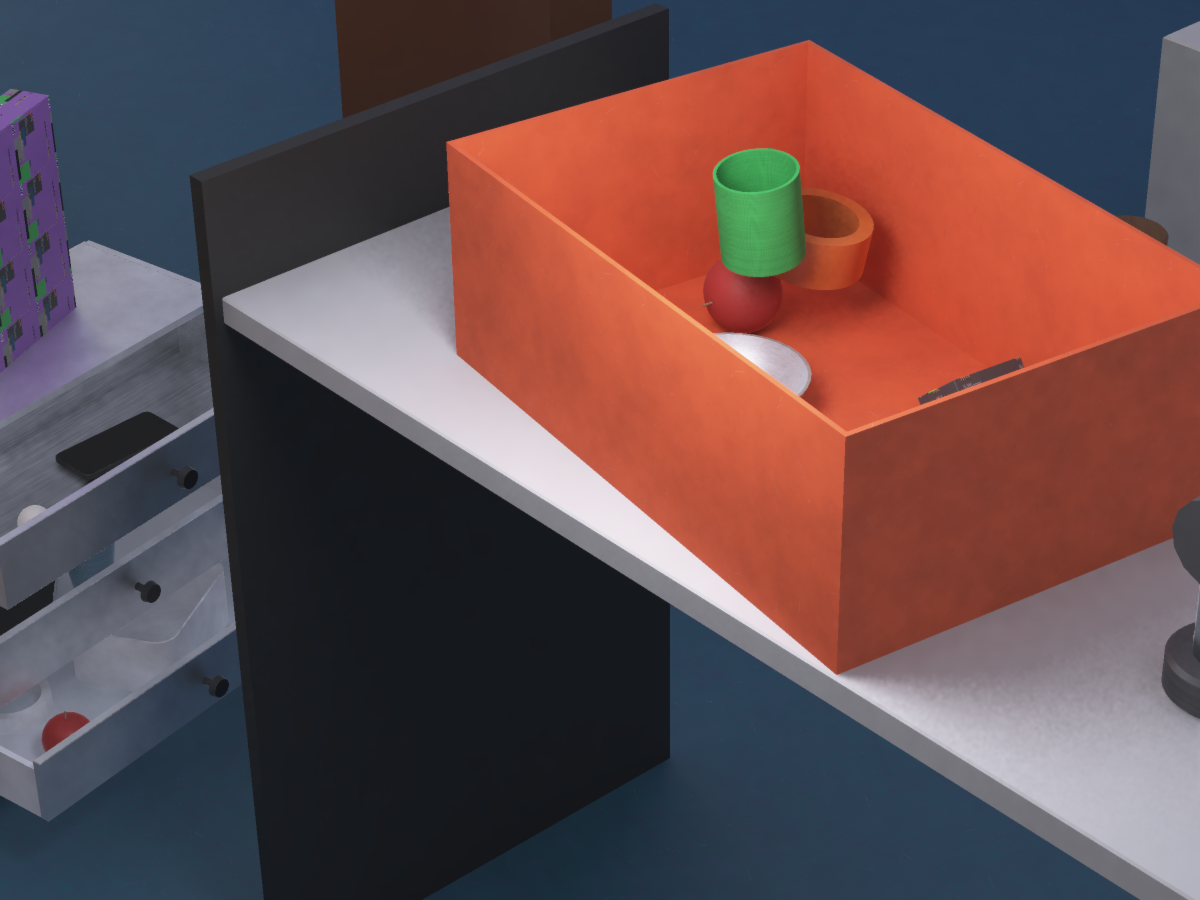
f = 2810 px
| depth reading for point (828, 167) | 9 ft |
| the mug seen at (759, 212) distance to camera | 8 ft |
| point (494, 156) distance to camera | 8 ft |
